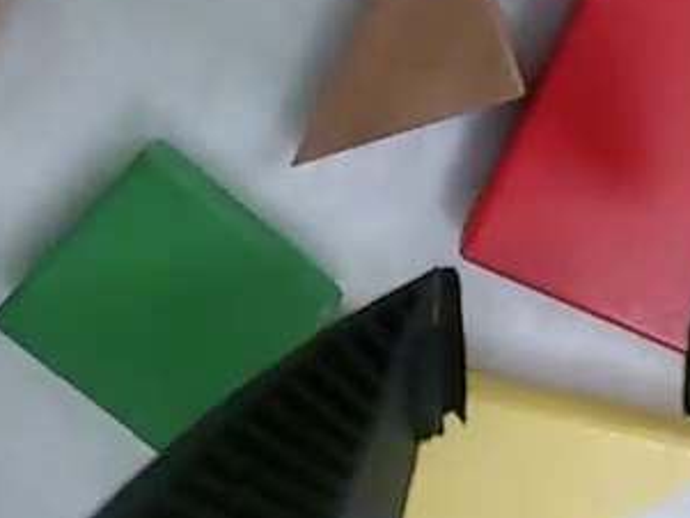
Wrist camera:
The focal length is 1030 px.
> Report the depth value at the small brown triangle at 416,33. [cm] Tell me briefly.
Roughly 13.3 cm.
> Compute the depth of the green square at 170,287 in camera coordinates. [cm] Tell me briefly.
14.9 cm or so.
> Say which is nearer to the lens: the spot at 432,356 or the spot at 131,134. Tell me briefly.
The spot at 432,356, I think.
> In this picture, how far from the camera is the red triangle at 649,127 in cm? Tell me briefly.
13.3 cm.
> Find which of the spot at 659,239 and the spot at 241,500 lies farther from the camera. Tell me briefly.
The spot at 659,239.
